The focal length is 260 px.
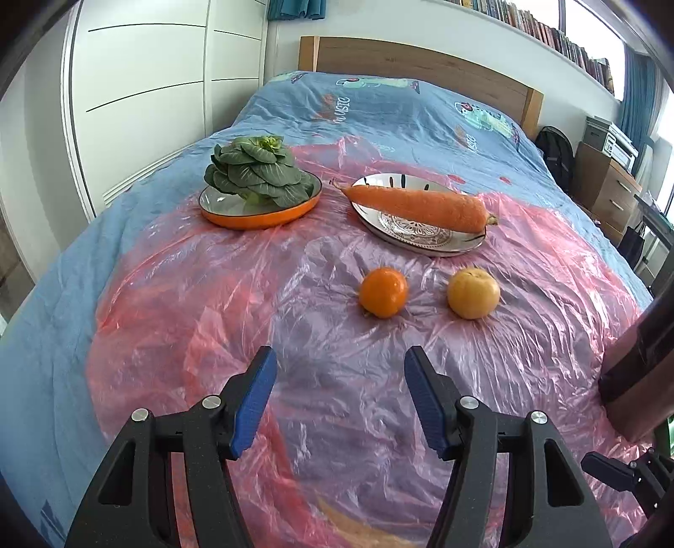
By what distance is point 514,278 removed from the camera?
247 mm

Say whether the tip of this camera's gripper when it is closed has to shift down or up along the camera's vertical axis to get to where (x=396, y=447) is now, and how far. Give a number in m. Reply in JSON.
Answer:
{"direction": "down", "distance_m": 0.064}

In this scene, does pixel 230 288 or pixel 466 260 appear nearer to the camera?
pixel 230 288

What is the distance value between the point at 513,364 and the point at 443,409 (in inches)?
6.11

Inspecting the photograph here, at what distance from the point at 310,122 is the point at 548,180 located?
1.083 m

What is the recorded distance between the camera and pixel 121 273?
19.4 centimetres

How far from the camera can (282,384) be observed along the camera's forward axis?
15.4 centimetres

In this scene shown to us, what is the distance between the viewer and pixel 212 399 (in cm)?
7.1

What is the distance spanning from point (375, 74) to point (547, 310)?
1.579m

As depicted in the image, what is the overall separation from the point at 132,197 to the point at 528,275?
62.5 centimetres

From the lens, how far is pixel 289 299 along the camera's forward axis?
0.672ft

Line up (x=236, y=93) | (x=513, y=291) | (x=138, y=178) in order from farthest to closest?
(x=236, y=93) → (x=138, y=178) → (x=513, y=291)

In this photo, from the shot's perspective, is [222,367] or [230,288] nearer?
[222,367]

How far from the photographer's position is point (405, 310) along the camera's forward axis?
0.213 metres

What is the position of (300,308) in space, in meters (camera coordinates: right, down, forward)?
(-0.029, 0.019, 0.201)

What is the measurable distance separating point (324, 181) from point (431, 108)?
2.538 ft

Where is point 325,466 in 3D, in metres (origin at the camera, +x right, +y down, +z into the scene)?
(-0.007, 0.103, 0.121)

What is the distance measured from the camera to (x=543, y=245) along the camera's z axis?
307 millimetres

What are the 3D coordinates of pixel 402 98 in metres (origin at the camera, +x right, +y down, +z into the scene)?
(0.253, -0.730, 0.797)

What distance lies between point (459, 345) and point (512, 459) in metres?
0.139

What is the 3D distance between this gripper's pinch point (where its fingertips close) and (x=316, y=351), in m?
0.050

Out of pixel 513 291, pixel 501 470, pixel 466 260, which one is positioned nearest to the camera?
pixel 501 470

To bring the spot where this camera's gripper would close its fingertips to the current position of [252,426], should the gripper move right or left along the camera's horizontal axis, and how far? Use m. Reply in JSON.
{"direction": "left", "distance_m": 0.028}

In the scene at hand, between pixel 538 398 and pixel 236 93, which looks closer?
pixel 538 398

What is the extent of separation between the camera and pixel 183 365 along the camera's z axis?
0.473 feet

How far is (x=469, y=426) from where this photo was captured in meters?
0.063

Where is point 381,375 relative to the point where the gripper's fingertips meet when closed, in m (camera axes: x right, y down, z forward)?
(0.030, 0.027, 0.037)
